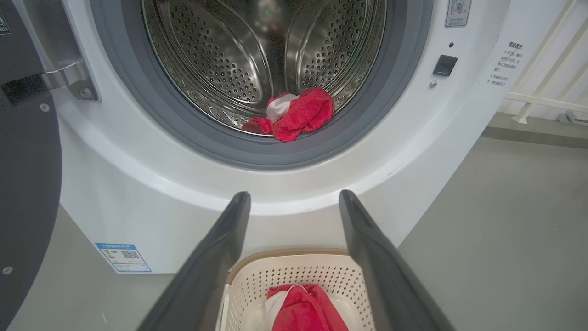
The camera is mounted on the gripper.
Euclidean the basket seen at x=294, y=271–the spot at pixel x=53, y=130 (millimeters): 407
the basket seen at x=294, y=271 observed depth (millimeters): 432
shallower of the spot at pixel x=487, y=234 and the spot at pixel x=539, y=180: spot at pixel x=487, y=234
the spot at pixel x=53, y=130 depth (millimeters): 198
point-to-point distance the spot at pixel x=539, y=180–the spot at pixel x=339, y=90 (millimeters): 1118
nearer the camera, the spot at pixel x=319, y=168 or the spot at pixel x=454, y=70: spot at pixel x=454, y=70
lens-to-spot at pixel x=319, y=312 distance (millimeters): 367
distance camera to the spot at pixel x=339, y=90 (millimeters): 336
